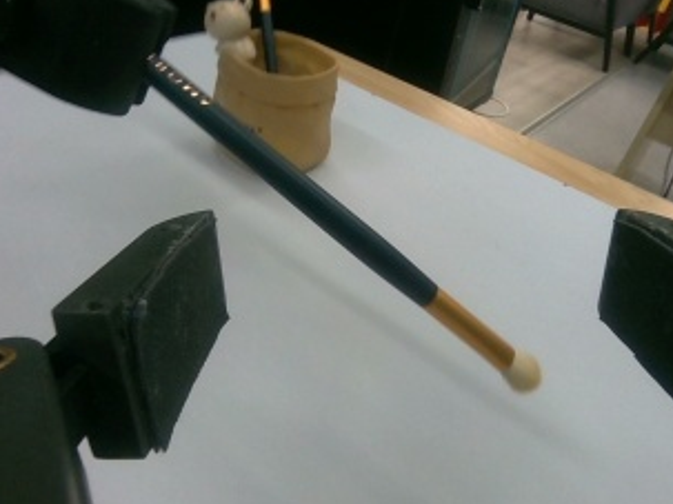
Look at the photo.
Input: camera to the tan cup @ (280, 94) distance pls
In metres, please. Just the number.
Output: 0.294
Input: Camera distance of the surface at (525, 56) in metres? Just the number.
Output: 2.919
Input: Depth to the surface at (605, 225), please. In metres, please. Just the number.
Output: 0.346
